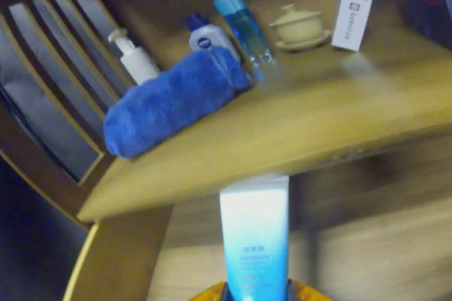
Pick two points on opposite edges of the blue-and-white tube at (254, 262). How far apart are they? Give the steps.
Physical span ≈ 3.4 cm
Opposite edges: (225, 262), (287, 262)
Apparent span = 287 − 225 = 62 px
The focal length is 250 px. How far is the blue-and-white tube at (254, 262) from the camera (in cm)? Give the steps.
Distance = focal length × physical span / apparent span = 250 × 3.4 / 62 = 13.7 cm
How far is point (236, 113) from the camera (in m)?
0.24
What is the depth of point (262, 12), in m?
0.33
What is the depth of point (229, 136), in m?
0.21
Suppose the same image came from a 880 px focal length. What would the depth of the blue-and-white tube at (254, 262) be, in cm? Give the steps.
Distance = focal length × physical span / apparent span = 880 × 3.4 / 62 = 48.3 cm
